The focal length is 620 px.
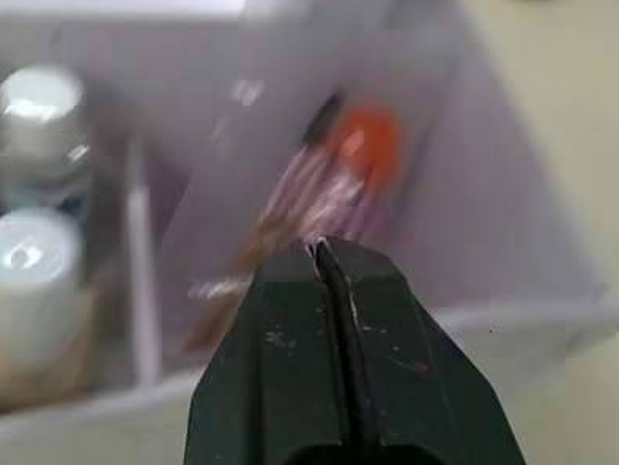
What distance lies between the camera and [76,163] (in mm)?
187

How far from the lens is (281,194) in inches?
8.90

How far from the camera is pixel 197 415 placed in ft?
0.20

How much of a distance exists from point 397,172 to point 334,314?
167 millimetres

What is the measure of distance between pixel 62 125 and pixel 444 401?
150mm

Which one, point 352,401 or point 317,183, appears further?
point 317,183

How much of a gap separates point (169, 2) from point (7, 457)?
5.92 inches

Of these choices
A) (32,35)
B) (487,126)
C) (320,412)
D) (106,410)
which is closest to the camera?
(320,412)

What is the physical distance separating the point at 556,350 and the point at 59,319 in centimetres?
14.0

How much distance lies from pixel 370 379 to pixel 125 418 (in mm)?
118

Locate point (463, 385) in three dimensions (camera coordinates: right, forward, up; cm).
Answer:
(1.6, 6.6, -1.6)

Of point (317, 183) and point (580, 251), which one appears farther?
point (317, 183)

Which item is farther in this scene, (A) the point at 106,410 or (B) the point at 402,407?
(A) the point at 106,410

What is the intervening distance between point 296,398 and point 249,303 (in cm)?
1.7

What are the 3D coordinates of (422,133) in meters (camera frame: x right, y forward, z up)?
(0.045, 0.251, 0.040)

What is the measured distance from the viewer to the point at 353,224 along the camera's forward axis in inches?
9.27

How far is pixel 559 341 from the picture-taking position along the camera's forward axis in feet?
0.58

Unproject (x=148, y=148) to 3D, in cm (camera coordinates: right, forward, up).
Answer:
(-6.1, 22.9, 3.1)

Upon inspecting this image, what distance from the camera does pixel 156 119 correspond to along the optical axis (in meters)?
0.22

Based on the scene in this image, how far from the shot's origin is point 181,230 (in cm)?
23.3

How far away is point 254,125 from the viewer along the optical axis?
216 mm

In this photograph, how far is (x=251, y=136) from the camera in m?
0.22

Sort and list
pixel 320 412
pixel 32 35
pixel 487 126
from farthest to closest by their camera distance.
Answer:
pixel 487 126 > pixel 32 35 > pixel 320 412
